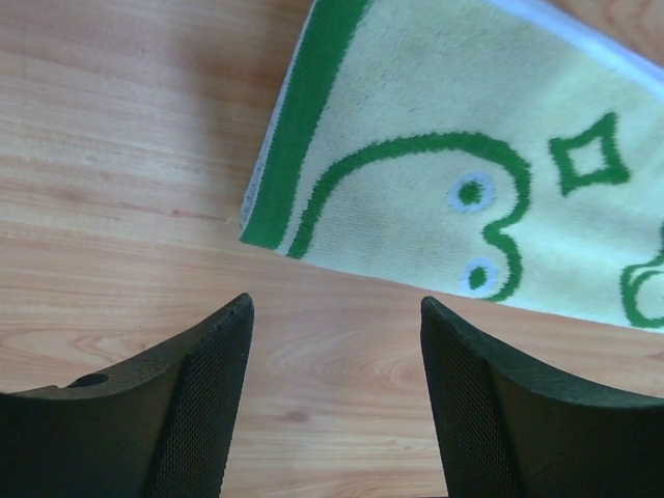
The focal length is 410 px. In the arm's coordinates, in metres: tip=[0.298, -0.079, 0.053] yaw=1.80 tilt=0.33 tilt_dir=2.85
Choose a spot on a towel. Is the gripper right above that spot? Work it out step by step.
Towel: pixel (462, 147)
Where the gripper would land: (324, 261)
Gap right in the picture ≈ 0.056 m
Gap up in the picture ≈ 0.046 m
Picture right, in the arm's axes = (cos(yaw), sin(yaw)) = (cos(1.80), sin(1.80)) = (-0.227, 0.974)
Picture up, in the arm's axes = (-sin(yaw), cos(yaw)) = (-0.974, -0.227)
Move = gap right · picture right + gap up · picture up = 0.056 · (-0.227, 0.974) + 0.046 · (-0.974, -0.227) = (-0.058, 0.044) m
New position = tip + move = (0.298, -0.079) + (-0.058, 0.044) = (0.240, -0.035) m
Length of the move = √((-0.058)² + 0.044²) = 0.073 m
Lined up (within 0.02 m)? 0.073 ≥ 0.02, so no
